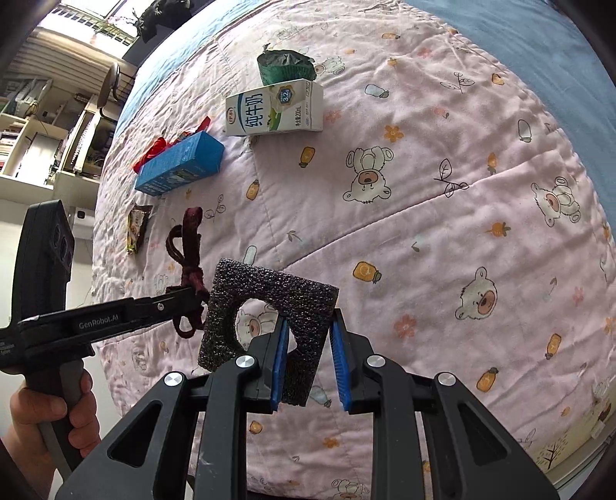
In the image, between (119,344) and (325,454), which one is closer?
(325,454)

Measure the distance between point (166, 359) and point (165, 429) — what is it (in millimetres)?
328

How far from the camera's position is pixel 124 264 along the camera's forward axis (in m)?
0.378

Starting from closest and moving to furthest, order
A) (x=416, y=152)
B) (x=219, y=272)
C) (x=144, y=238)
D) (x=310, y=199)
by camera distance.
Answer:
(x=219, y=272) < (x=416, y=152) < (x=310, y=199) < (x=144, y=238)

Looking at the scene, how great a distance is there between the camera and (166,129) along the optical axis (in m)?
0.388

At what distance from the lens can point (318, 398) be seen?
0.193 m

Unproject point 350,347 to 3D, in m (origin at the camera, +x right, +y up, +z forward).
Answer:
(0.017, -0.036, 0.088)

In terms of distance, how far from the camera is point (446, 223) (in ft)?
0.531

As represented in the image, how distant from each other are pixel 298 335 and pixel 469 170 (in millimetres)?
187

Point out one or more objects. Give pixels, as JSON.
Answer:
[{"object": "black foam block", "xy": [266, 311]}]

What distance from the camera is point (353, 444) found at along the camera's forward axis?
0.173m

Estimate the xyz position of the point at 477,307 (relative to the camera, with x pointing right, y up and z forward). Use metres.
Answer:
(0.132, -0.038, 0.145)

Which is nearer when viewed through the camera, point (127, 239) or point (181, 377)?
point (181, 377)

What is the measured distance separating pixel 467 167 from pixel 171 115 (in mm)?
543

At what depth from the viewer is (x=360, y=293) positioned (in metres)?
0.189

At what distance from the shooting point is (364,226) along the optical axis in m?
0.192

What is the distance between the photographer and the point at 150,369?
31.5 cm

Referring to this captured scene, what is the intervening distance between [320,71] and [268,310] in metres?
0.291
